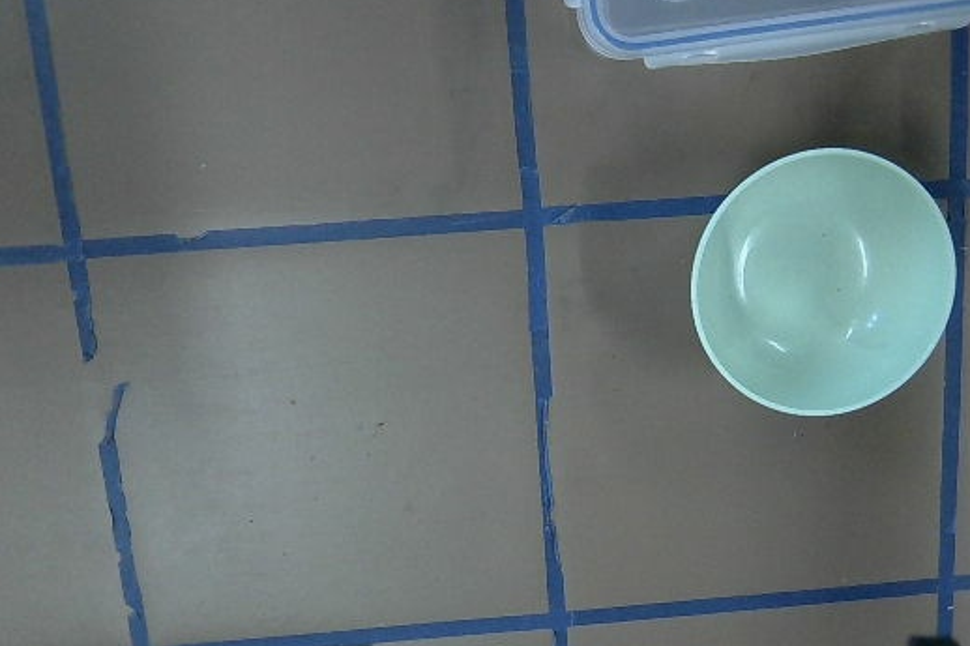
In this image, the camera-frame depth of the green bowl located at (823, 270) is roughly 49 cm.
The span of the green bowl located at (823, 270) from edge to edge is 14 cm.
